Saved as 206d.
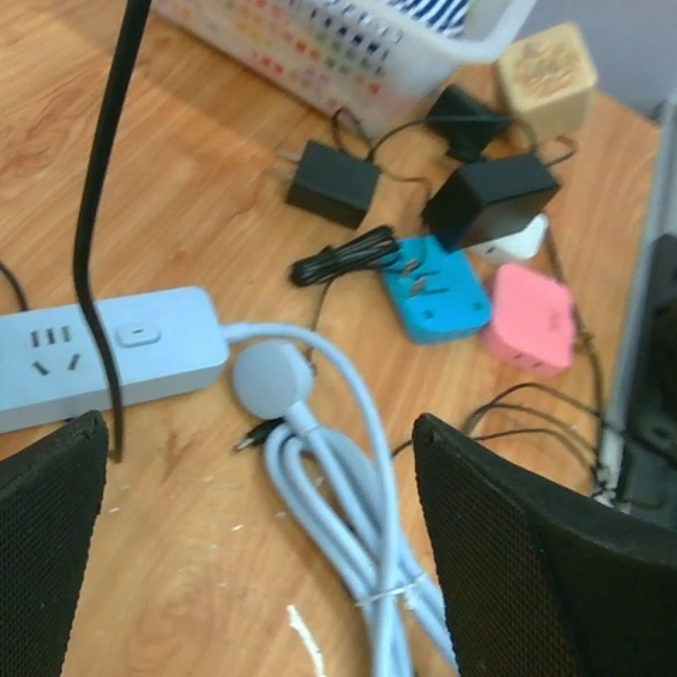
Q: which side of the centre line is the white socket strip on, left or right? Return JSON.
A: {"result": "left"}
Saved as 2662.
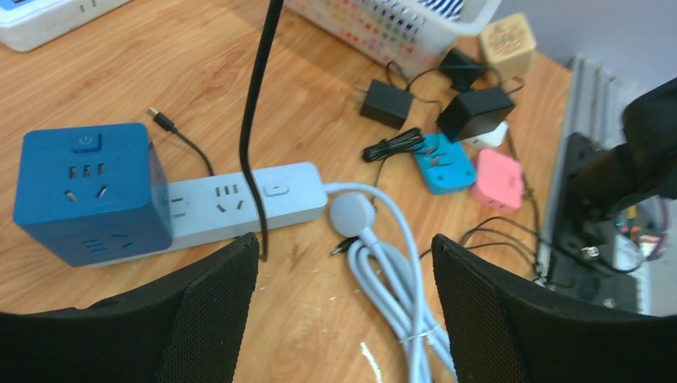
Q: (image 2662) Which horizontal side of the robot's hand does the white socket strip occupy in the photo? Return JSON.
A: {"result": "left"}
